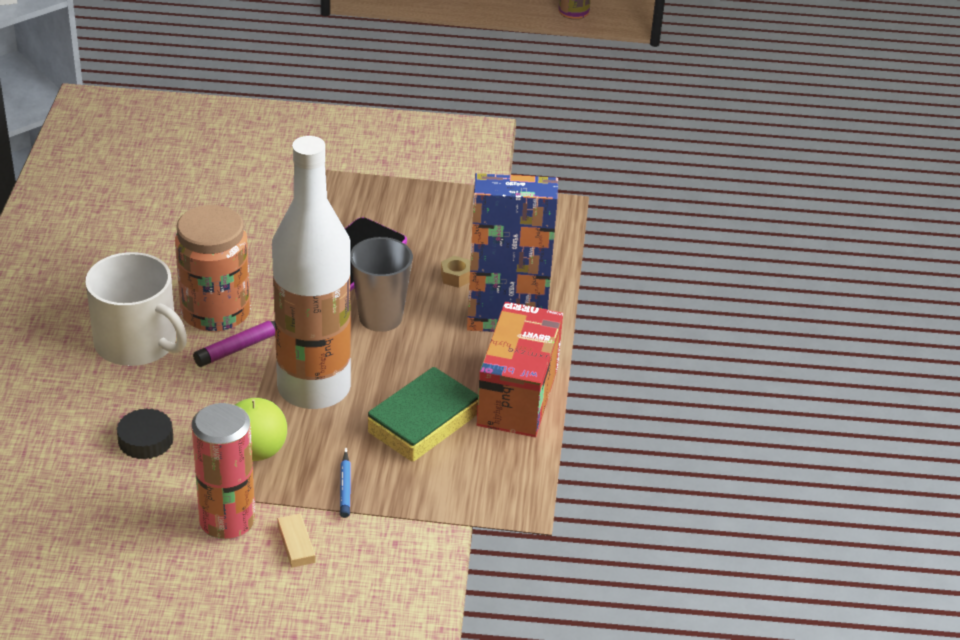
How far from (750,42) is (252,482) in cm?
232.7

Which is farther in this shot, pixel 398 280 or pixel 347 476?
pixel 398 280

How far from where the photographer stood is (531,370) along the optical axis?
5.856ft

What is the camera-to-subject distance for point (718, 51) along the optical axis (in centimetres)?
371.3

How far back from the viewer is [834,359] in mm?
2985

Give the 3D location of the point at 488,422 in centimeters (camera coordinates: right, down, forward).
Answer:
(0.9, 10.4, 182.3)

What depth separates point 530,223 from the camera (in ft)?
6.061

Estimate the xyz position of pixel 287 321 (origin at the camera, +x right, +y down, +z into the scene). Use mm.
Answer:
(-190, 1, 1773)

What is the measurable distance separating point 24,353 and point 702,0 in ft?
7.604

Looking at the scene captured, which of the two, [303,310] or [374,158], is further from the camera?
[374,158]

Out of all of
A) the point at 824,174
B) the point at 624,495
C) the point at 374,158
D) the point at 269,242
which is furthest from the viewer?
the point at 824,174

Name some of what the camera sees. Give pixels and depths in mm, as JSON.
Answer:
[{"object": "can", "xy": [223, 470], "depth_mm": 1636}, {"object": "marker", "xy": [234, 343], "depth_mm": 1889}]

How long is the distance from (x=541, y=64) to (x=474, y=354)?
182.1 cm

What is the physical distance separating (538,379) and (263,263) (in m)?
0.408

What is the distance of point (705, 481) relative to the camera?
108.38 inches

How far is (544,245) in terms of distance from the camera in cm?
186.5

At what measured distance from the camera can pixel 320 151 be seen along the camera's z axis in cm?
166.7

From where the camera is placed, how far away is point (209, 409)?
1.641m
